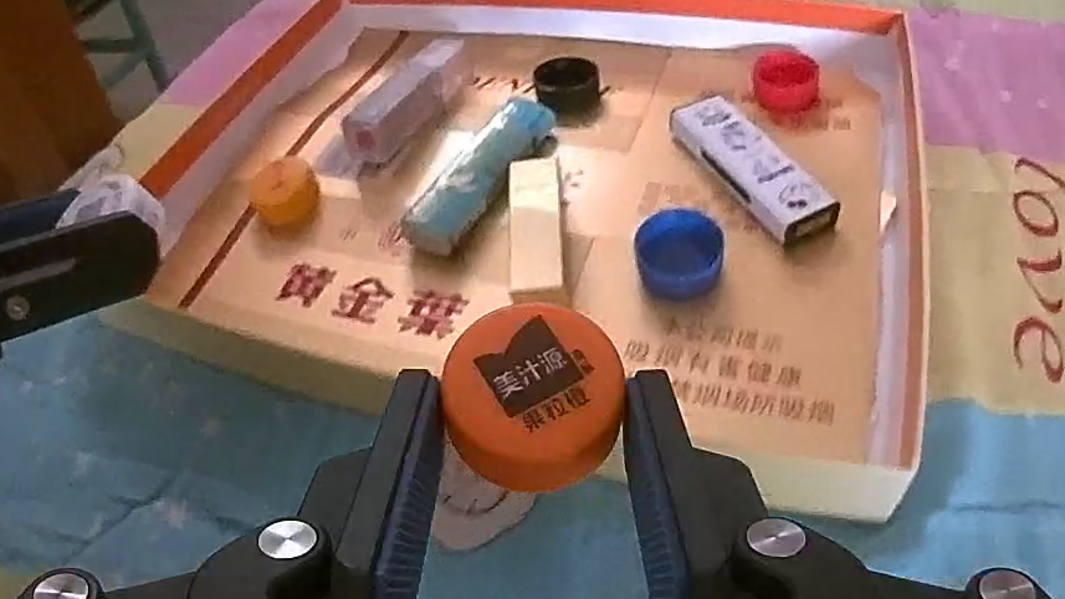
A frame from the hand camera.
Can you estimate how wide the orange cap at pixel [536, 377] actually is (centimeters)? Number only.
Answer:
2.9
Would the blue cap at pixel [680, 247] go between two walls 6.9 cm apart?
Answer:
yes
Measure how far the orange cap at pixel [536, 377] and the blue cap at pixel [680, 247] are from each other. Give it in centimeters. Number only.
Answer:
14.9
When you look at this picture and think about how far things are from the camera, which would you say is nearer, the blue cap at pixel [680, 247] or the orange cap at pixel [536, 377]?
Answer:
orange cap
